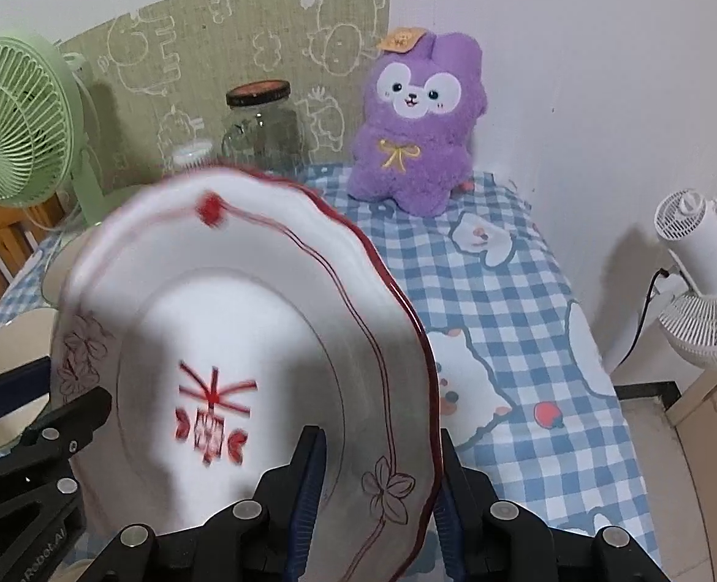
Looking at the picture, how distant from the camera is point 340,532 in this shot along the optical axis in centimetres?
9.3

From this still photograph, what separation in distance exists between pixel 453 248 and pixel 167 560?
34.7cm

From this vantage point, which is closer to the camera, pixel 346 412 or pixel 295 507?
pixel 295 507

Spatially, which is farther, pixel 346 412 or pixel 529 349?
pixel 529 349

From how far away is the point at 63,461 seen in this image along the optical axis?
0.087 m

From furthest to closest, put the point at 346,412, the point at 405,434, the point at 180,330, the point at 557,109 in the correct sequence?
the point at 557,109
the point at 180,330
the point at 346,412
the point at 405,434

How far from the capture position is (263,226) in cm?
11.6

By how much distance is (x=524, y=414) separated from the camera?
0.776 feet

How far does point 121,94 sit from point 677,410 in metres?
1.634

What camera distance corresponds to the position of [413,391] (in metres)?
0.095

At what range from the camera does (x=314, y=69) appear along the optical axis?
41.5 cm

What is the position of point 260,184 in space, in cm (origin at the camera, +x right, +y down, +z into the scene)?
(-3.0, -3.3, 10.9)

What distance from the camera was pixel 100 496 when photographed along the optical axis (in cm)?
11.0

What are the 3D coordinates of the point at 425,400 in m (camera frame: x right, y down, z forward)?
(0.017, 0.028, 0.092)

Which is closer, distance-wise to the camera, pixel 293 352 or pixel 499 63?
pixel 293 352

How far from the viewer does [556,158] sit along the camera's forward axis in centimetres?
48.4

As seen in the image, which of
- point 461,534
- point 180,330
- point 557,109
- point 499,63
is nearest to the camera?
point 461,534

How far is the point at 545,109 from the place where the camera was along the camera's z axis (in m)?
0.434

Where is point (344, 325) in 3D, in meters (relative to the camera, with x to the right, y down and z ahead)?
(-0.004, 0.010, 0.111)

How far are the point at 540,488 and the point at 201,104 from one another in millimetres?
555

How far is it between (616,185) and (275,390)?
2.047 ft

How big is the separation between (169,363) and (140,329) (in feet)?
0.066

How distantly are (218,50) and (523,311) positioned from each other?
46.5 centimetres
